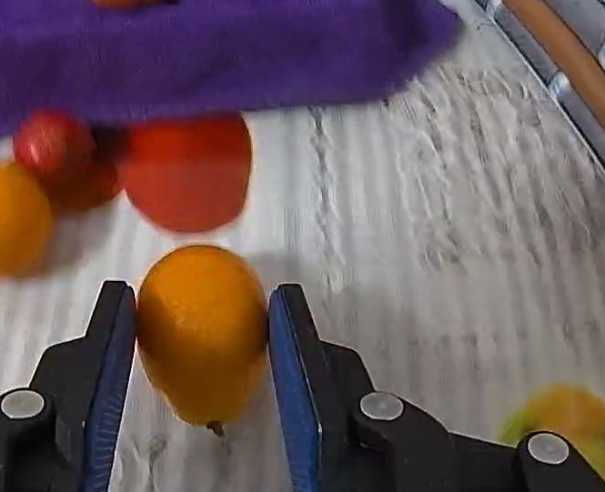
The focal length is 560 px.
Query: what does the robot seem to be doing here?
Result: picking up a fruit
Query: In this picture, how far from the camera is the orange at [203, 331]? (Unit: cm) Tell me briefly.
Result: The orange at [203, 331] sits 10.8 cm from the camera.
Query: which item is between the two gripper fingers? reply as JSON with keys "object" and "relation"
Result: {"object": "orange fruit", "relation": "between the gripper fingers"}
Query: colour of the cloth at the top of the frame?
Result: purple
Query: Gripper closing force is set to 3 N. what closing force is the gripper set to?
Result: 3 N
